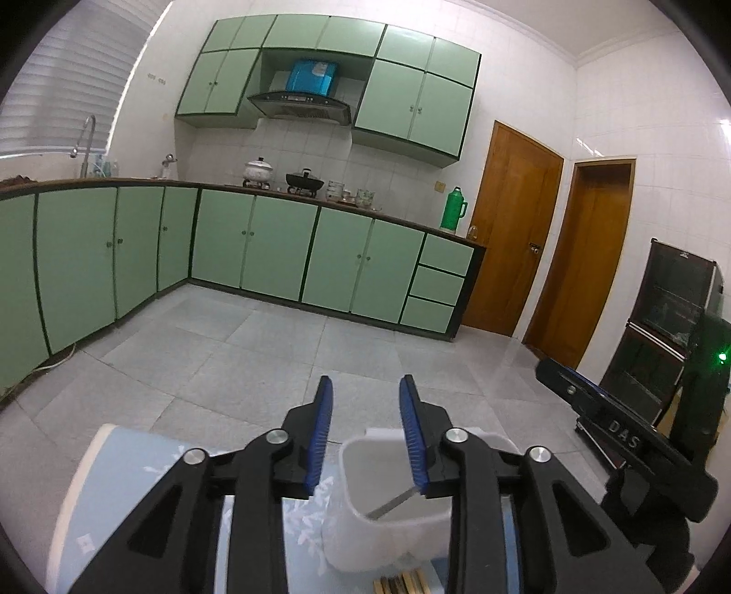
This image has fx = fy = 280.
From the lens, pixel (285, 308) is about 1937 millimetres away.
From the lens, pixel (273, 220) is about 1769 millimetres away.
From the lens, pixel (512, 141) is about 2024 millimetres away.
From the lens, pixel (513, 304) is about 2607 millimetres away.
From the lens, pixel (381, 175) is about 2169 millimetres away.
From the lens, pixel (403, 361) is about 1651 millimetres away.
